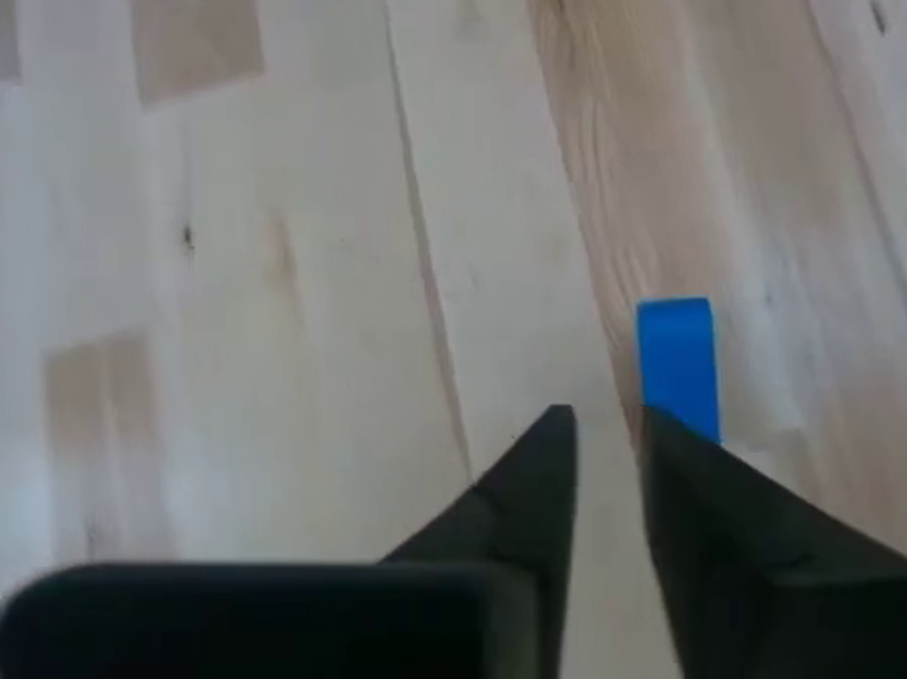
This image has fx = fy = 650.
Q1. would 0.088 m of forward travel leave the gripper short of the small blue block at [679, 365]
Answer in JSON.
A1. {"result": false}

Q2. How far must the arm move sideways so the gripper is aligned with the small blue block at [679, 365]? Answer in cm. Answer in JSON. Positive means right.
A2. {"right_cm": 2.0}

